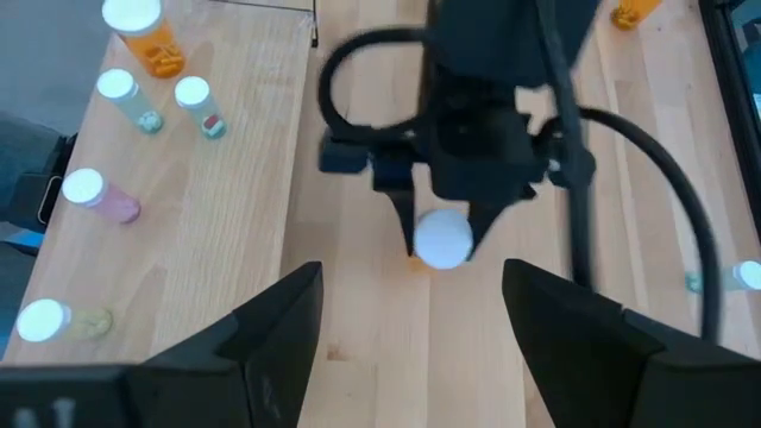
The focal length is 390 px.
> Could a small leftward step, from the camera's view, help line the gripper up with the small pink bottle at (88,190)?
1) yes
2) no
1
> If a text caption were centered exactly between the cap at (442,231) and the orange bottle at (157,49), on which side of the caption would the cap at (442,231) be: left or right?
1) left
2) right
2
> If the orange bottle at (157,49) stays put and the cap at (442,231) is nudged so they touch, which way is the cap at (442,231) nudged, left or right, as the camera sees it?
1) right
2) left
2
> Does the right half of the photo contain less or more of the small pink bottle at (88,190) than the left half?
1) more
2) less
2
